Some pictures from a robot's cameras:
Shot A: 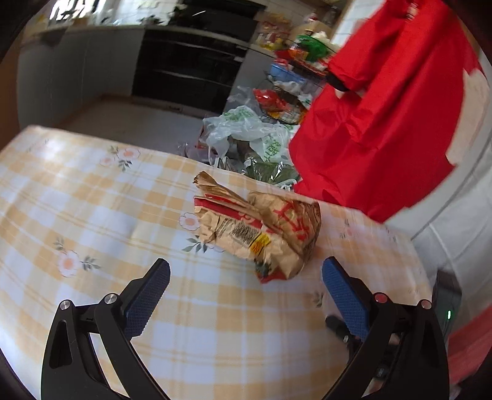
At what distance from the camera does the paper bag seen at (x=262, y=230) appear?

roughly 0.166 metres

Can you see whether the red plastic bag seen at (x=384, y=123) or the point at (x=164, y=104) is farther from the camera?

the point at (x=164, y=104)

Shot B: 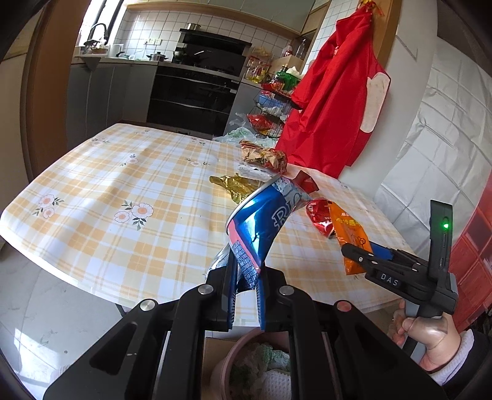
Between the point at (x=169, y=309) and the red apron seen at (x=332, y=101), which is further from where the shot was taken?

the red apron seen at (x=332, y=101)

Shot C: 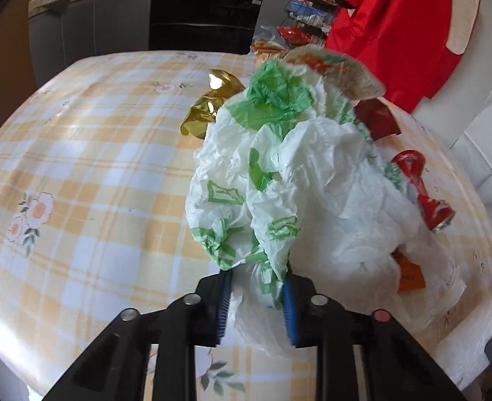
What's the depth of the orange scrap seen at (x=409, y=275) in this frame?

roughly 0.143 metres

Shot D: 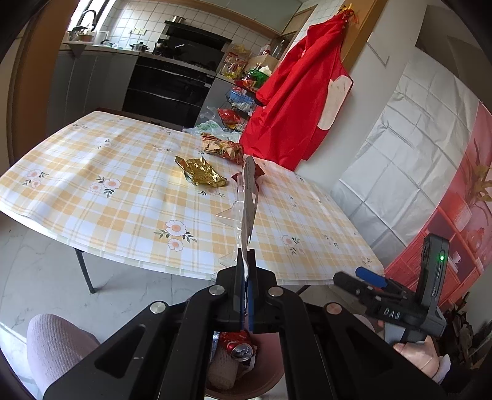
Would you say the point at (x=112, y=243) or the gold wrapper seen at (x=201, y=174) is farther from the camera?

the gold wrapper seen at (x=201, y=174)

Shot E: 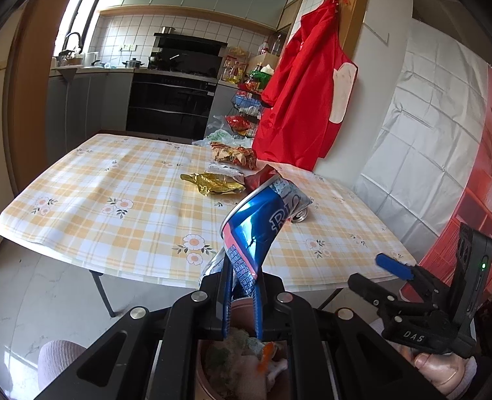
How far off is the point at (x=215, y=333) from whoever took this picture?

roughly 0.062 metres

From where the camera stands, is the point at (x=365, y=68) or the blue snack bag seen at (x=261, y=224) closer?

the blue snack bag seen at (x=261, y=224)

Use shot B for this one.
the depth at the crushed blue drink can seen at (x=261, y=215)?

roughly 0.094 metres

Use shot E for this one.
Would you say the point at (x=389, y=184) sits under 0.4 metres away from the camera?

nope

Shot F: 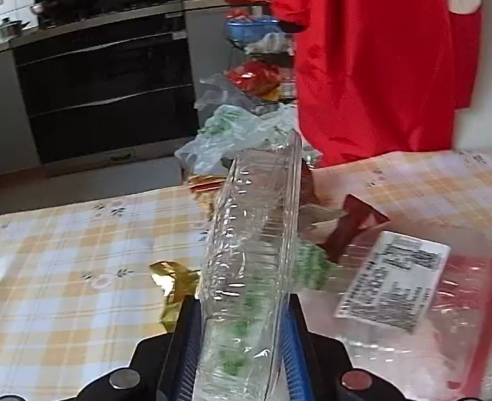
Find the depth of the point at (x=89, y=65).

roughly 1.771 metres

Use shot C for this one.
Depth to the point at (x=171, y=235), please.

roughly 0.142 metres

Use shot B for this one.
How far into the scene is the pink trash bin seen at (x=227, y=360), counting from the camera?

roughly 0.227 metres

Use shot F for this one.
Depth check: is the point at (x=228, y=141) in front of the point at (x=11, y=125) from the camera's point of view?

yep

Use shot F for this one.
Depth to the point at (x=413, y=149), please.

roughly 0.657 metres

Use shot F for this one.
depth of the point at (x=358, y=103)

roughly 0.610 metres

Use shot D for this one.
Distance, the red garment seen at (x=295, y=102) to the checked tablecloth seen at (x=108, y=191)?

roughly 0.731 metres

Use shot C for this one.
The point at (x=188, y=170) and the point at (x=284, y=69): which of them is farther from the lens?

the point at (x=188, y=170)

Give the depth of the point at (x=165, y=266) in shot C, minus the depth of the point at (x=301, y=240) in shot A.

-0.049 metres

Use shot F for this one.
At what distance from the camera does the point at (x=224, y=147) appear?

roughly 1.233 metres

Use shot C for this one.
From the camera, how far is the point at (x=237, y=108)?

roughly 0.123 metres

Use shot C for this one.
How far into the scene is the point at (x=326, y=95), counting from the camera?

roughly 0.124 metres

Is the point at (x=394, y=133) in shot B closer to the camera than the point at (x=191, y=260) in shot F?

nope

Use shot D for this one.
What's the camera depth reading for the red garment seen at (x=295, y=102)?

roughly 0.683 metres

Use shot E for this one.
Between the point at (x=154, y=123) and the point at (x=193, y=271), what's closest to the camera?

the point at (x=193, y=271)

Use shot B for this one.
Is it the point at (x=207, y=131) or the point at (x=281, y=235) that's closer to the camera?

the point at (x=281, y=235)

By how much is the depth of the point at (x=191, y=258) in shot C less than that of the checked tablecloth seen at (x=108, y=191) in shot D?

0.165 metres

